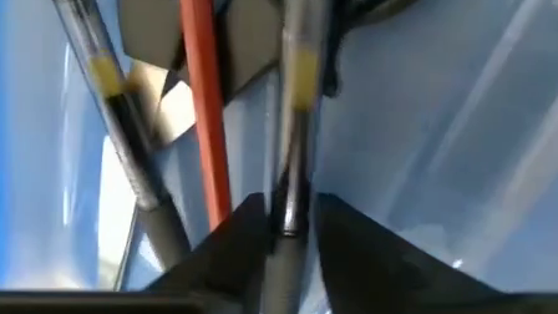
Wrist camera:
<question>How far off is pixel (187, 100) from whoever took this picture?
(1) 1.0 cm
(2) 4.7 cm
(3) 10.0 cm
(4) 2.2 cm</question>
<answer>(3)</answer>
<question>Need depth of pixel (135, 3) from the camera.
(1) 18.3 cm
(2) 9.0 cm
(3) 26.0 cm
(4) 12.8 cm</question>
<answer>(2)</answer>
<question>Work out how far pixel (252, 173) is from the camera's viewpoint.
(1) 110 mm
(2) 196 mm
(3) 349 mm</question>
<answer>(1)</answer>
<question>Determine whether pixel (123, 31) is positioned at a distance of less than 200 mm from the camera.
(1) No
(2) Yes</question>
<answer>(2)</answer>
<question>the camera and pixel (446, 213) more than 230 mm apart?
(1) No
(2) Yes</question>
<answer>(1)</answer>
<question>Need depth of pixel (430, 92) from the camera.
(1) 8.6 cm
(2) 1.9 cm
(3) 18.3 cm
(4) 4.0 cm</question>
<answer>(1)</answer>
